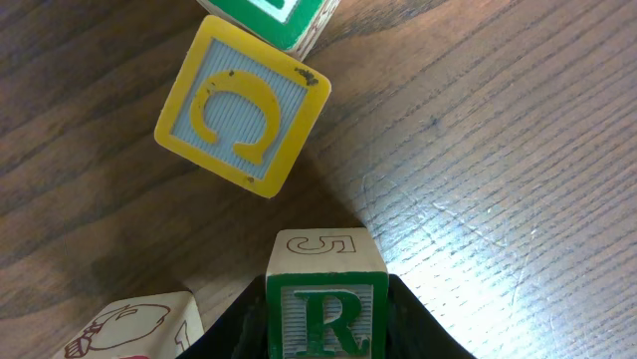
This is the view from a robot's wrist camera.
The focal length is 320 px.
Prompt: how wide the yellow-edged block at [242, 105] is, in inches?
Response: 1 inch

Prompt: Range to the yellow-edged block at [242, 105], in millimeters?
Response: 66 millimeters

